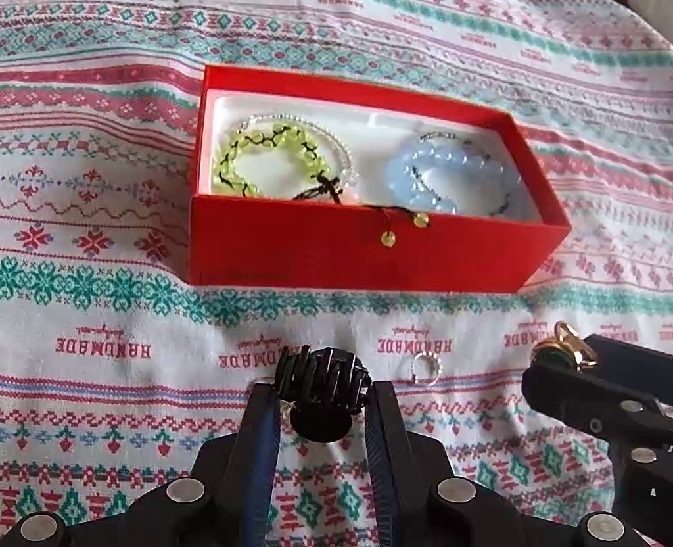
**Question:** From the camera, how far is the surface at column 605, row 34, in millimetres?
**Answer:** around 464 millimetres

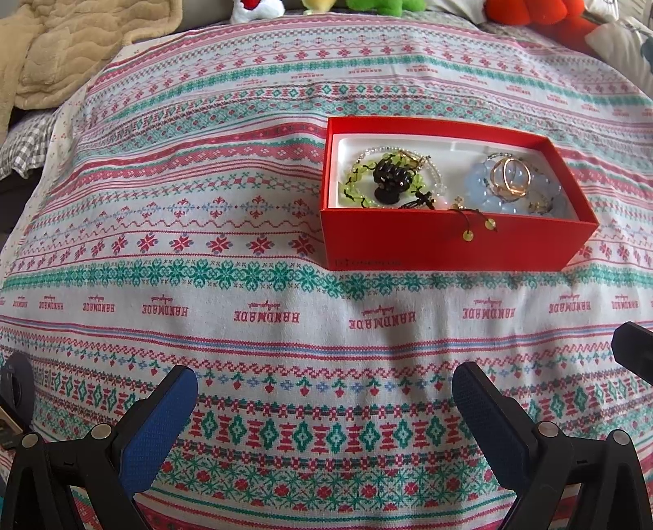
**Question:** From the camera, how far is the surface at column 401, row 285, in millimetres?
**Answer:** around 182 millimetres

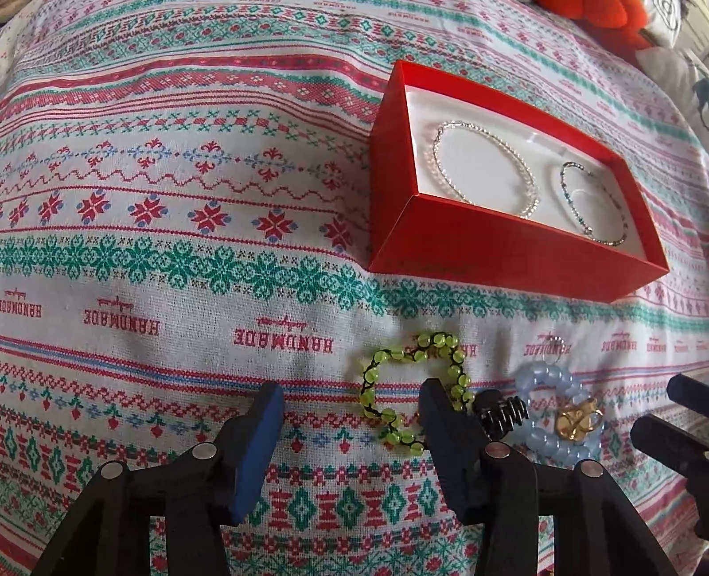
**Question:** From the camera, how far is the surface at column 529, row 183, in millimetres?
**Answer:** around 149 millimetres

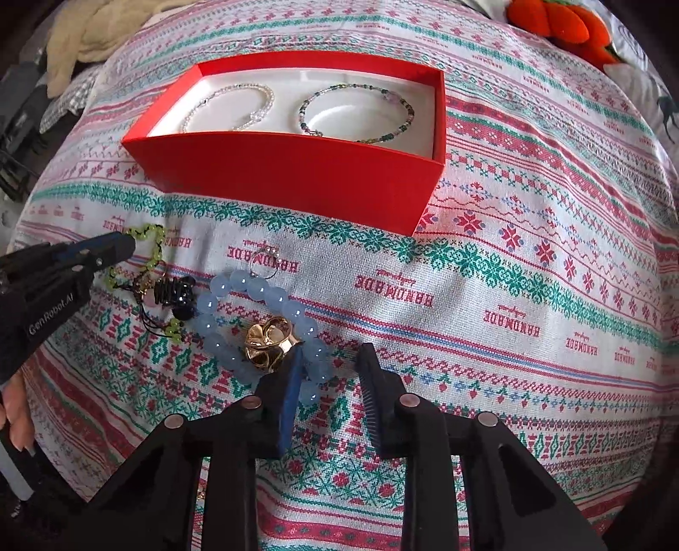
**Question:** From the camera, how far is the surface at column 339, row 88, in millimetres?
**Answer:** around 127 millimetres

